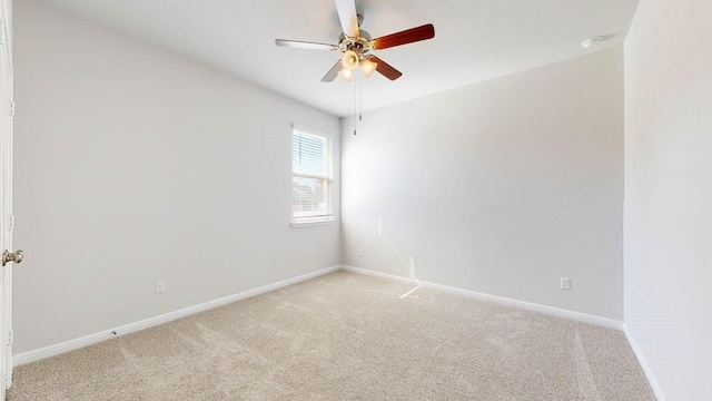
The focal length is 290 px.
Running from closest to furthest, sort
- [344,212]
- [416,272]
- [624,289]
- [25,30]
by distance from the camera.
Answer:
1. [25,30]
2. [624,289]
3. [416,272]
4. [344,212]

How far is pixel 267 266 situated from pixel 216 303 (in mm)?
716

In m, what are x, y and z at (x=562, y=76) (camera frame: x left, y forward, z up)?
(-2.04, 2.92, 1.23)

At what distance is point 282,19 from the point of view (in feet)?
7.46

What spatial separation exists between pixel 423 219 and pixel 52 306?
3.63 metres

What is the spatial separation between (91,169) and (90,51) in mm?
929

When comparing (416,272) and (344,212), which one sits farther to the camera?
(344,212)

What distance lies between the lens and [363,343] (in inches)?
93.6

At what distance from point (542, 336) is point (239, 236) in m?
3.13

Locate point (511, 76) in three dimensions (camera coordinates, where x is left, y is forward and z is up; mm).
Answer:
(-1695, 3219, 1355)

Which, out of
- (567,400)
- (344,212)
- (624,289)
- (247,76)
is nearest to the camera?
(567,400)

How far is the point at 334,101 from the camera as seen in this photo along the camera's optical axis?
4.08 meters

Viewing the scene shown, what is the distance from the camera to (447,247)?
12.2 feet

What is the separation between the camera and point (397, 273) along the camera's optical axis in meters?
4.20

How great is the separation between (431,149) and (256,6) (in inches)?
99.6

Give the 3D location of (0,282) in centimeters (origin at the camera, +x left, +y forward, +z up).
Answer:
(157, 130, -36)

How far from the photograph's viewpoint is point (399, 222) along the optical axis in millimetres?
4164

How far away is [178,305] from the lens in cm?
286

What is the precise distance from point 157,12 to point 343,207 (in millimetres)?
3264

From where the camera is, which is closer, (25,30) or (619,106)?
(25,30)

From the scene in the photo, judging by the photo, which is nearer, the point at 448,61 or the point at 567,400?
the point at 567,400

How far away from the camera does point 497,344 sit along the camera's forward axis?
2.36 m

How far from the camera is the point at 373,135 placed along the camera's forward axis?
4.42m
